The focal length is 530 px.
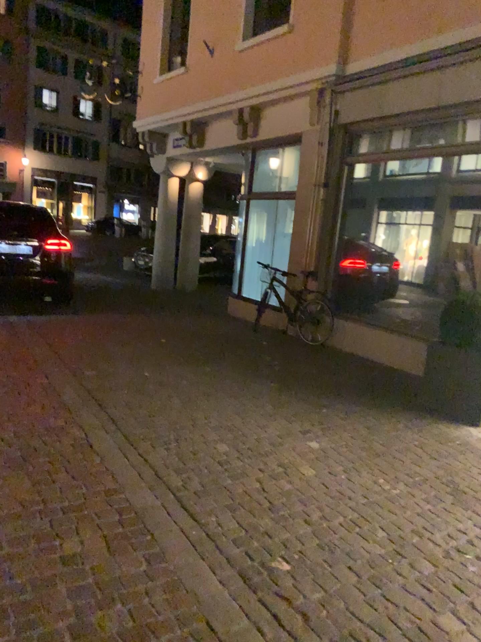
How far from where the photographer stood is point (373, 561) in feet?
7.95

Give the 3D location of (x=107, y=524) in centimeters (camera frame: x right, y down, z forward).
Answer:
(-64, 102, 256)

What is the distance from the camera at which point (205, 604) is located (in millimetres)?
2068

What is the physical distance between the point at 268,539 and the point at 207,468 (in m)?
0.79

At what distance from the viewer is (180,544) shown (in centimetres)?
246

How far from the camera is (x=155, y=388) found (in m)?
4.72

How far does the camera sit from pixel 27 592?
6.66 ft

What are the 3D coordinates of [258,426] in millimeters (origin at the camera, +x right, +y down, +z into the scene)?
(139, 846, 3988)

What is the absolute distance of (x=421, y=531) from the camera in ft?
8.85

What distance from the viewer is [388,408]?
180 inches

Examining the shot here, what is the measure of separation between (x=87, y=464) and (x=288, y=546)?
134 cm

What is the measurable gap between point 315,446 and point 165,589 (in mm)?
1764

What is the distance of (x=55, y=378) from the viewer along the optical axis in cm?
477

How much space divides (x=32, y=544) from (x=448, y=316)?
366 cm

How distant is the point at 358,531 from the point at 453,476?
1039mm

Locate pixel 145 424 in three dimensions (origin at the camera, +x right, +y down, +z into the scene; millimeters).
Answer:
(-694, 808, 3896)

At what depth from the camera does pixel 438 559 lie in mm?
2477
